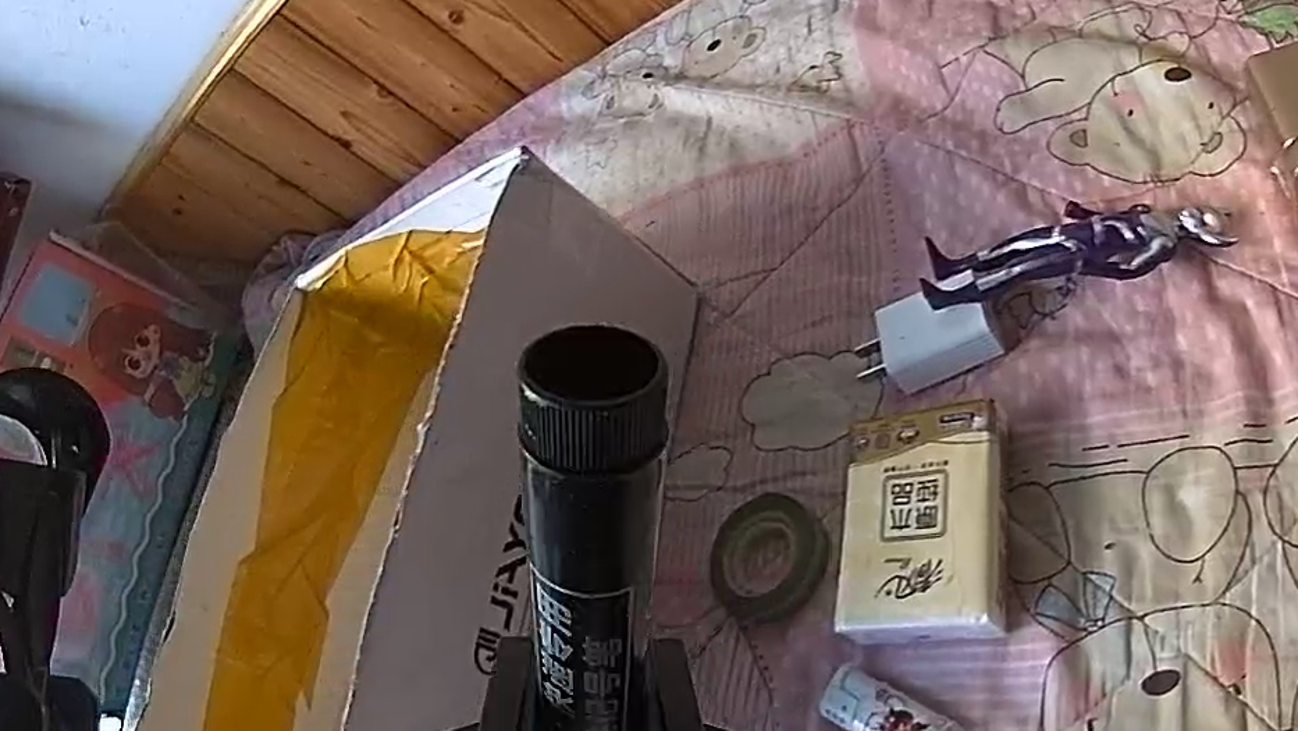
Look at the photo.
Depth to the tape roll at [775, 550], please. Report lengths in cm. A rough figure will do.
32cm.

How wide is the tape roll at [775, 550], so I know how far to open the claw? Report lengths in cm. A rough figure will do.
5cm.

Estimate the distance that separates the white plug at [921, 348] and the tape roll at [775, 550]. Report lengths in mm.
93mm.

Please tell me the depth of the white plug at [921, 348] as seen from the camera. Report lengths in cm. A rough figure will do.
29cm.

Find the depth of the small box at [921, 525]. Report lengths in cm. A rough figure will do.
25cm.

